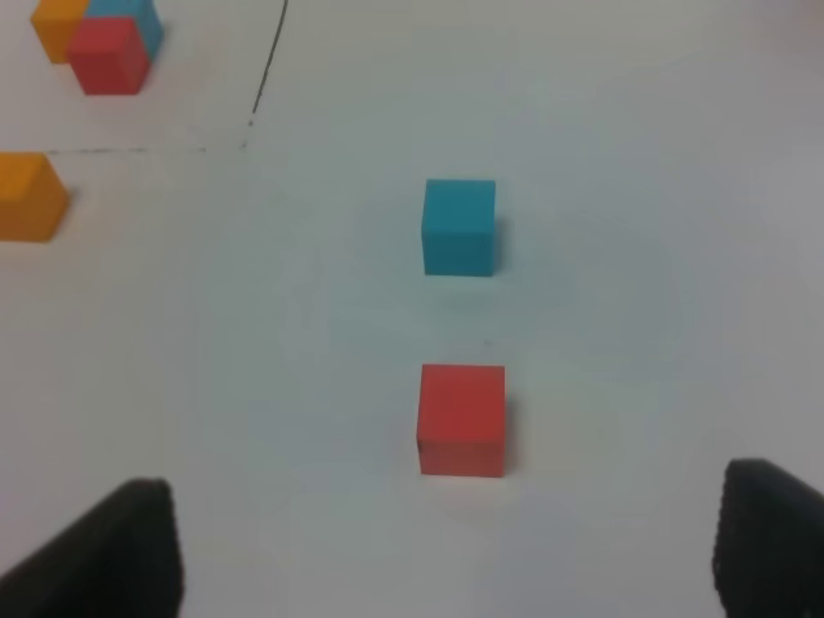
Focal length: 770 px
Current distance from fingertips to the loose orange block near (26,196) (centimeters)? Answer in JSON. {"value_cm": 43.6}
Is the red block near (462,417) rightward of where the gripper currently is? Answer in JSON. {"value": true}
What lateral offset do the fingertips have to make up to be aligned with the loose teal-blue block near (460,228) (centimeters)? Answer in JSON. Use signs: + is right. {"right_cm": 2.5}
